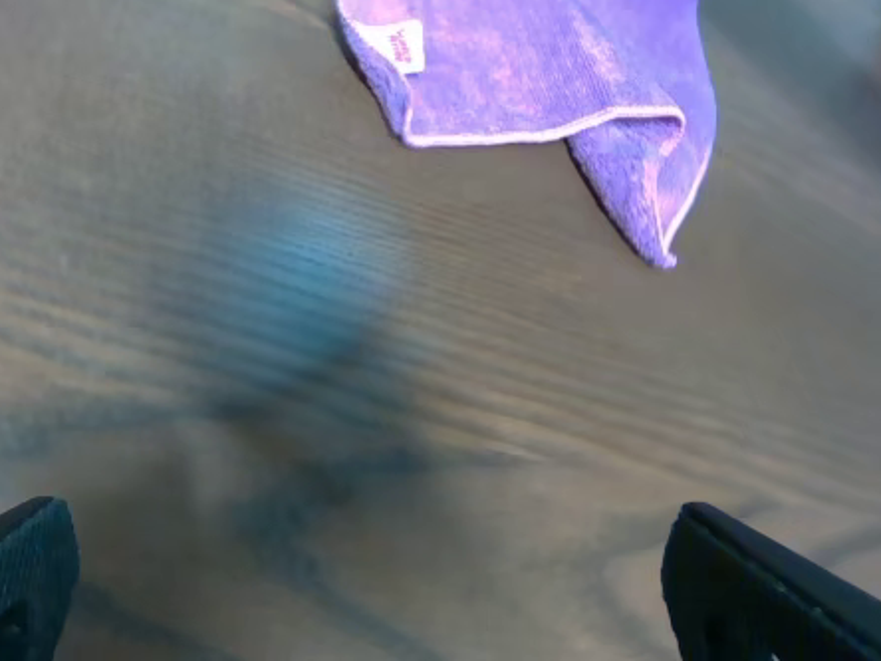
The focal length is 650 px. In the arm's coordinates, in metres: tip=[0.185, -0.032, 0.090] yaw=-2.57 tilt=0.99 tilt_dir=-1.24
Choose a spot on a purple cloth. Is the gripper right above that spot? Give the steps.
Purple cloth: pixel (524, 44)
Where the gripper would land: (230, 586)
Offset right in the image ~ 0.116 m
Offset up in the image ~ 0.252 m
Image right, in the arm's axes = (cos(yaw), sin(yaw)) = (cos(-2.57), sin(-2.57)) = (-0.841, -0.541)
Image up, in the arm's axes = (-sin(yaw), cos(yaw)) = (0.541, -0.841)
Move = offset right * image right + offset up * image up = 0.116 * (-0.841, -0.541) + 0.252 * (0.541, -0.841) = (0.039, -0.275) m
Target = tip + move = (0.185, -0.032) + (0.039, -0.275) = (0.224, -0.307) m
Distance to move = sqrt(0.039**2 + (-0.275)**2) = 0.278 m
Lined up (within 0.02 m)? 0.278 >= 0.02, so no
